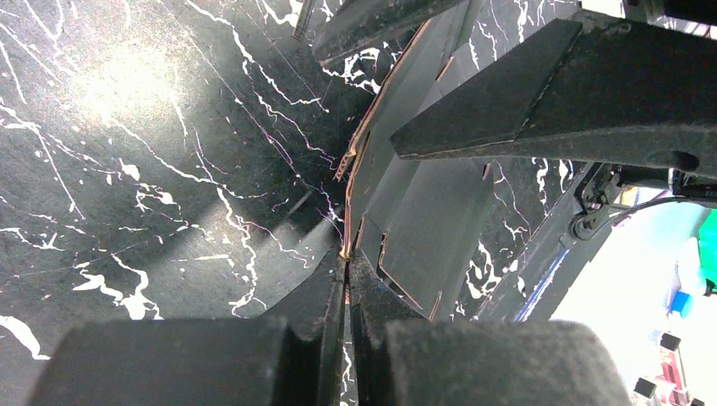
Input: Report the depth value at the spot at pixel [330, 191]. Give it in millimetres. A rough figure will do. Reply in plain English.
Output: Its depth is about 257 mm.
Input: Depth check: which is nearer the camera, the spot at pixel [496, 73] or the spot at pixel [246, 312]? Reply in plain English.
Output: The spot at pixel [496, 73] is closer.
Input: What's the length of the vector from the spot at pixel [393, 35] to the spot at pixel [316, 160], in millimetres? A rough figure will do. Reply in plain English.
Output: Close to 161 mm.
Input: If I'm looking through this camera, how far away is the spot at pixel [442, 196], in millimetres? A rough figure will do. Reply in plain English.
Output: Looks like 308 mm.
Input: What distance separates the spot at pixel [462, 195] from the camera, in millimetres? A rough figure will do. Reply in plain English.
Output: Approximately 325 mm.
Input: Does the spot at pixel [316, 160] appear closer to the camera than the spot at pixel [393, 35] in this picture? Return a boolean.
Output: False
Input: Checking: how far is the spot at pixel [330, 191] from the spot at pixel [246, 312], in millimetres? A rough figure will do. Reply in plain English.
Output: Estimated: 98 mm.
